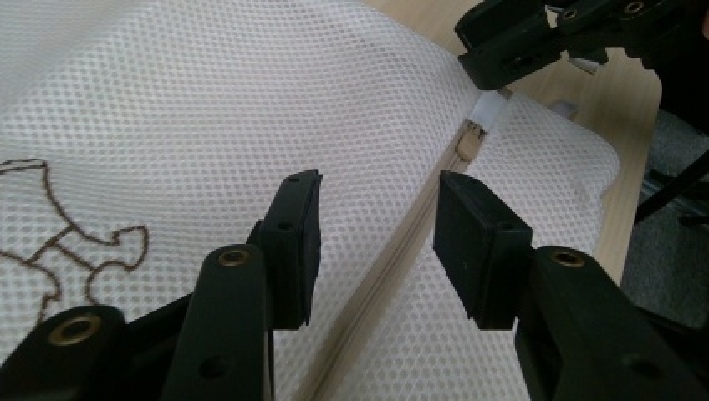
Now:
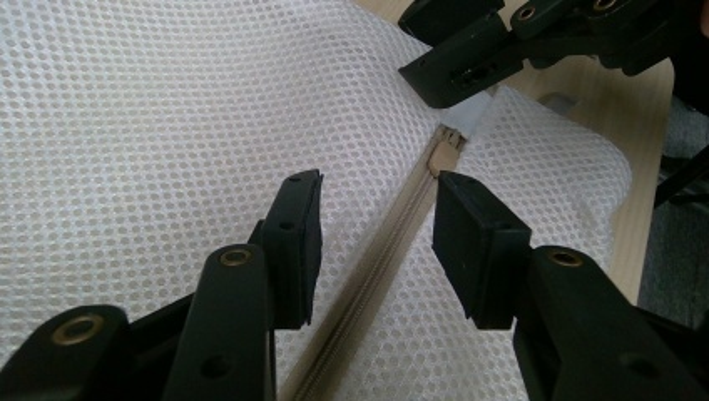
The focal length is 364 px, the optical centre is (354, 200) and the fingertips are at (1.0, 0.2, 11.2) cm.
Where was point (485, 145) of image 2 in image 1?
[501, 137]
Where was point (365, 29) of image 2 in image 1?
[408, 43]
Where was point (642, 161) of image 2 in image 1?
[631, 157]
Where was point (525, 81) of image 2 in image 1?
[534, 89]
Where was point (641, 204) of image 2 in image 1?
[628, 194]
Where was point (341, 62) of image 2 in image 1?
[389, 69]
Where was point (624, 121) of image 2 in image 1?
[617, 125]
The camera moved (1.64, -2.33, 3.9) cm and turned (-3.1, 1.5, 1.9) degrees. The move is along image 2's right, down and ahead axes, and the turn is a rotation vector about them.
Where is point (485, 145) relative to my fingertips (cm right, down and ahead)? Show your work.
In image 1: (501, 137)
Lens distortion: small
With the camera's turn undone = (501, 137) rotated by (3.1, -1.5, -1.9) degrees = (489, 113)
Parallax in y = 113 − 145 = -32 px
Pixels from centre = 113 − 200 = -87 px
Depth = (focal length × move down − pixels from centre × move ahead) / parallax = (364 × (-2.33) − (-87) × 3.9) / (-32) = (-848.12 − (-339.3)) / (-32) = -508.82 / (-32) = 15.9 cm
Right of the camera = (x − centre x) × depth / focal length = (485 − 354) × 15.9 / 364 = 5.7 cm
Down from the camera = (y − centre y) × depth / focal length = (145 − 200) × 15.9 / 364 = -2.4 cm
From the fingertips = (right, down, depth) − fingertips = (5.7, -2.4, 15.9) − (1.0, 0.2, 11.2) = (4.7, -2.6, 4.7) cm
Between the fingers? no
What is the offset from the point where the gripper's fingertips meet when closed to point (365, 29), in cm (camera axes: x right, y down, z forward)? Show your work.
In image 1: (408, 43)
Lens distortion: small
With the camera's turn undone = (408, 43) rotated by (3.1, -1.5, -1.9) degrees = (394, 18)
Parallax in x = 394 − 365 = 29 px
Pixels from centre = 394 − 354 = 40 px
Depth = (focal length × move right − pixels from centre × move ahead) / parallax = (364 × 1.64 − 40 × 3.9) / 29 = (596.96 − 156) / 29 = 440.96 / 29 = 15.2 cm
Right of the camera = (x − centre x) × depth / focal length = (365 − 354) × 15.2 / 364 = 0.5 cm
Down from the camera = (y − centre y) × depth / focal length = (29 − 200) × 15.2 / 364 = -7.1 cm
From the fingertips = (right, down, depth) − fingertips = (0.5, -7.1, 15.2) − (1.0, 0.2, 11.2) = (-0.5, -7.3, 4.0) cm
Between the fingers? no
